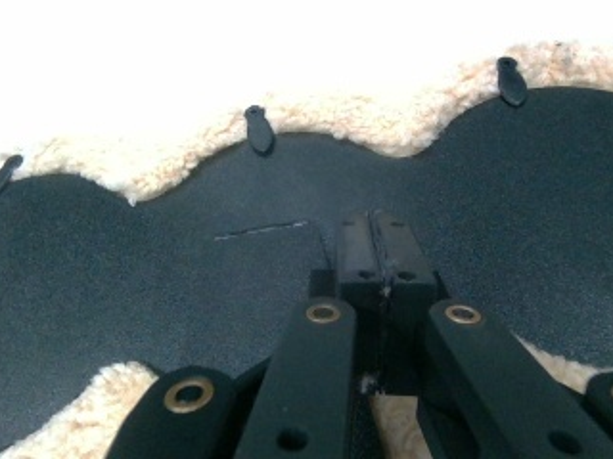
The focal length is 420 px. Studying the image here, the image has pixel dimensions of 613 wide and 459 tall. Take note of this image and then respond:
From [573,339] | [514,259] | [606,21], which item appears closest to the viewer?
[573,339]

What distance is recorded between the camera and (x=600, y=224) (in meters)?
0.142

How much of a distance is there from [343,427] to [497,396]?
0.020 m

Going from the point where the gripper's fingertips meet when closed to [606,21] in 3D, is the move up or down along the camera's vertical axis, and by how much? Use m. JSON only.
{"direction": "up", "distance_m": 0.102}

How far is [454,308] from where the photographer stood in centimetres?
7.2

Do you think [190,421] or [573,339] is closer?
[190,421]

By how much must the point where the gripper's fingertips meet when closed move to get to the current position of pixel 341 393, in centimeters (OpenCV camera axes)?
(-1.0, 1.5, -5.8)

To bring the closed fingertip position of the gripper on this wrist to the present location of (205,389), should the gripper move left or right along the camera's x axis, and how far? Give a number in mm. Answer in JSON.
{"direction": "left", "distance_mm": 29}

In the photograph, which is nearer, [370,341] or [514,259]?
[370,341]

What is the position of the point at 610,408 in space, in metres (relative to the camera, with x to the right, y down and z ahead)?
(0.040, 0.023, 0.052)

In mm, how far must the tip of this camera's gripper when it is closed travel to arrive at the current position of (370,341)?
35

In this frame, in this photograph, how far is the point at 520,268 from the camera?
0.134 m

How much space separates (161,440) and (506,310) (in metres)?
0.105

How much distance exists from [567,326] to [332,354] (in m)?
0.089

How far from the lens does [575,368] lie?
0.337 ft

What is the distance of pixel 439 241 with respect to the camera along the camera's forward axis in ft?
0.482

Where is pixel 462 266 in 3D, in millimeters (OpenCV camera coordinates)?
(52, 13, 137)

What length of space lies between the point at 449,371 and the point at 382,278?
0.022 metres

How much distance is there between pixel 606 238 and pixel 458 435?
0.110 meters

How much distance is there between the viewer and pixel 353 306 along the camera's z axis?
79 millimetres

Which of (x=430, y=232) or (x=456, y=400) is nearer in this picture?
(x=456, y=400)

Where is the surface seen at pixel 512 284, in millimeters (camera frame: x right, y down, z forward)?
(66, 17, 130)

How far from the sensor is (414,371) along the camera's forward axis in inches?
3.21

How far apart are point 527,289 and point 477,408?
8.8 centimetres

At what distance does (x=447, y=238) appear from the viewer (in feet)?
0.485

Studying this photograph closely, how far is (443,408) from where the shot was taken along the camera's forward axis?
2.78 inches

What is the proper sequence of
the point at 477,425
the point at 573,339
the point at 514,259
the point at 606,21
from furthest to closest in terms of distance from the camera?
1. the point at 606,21
2. the point at 514,259
3. the point at 573,339
4. the point at 477,425
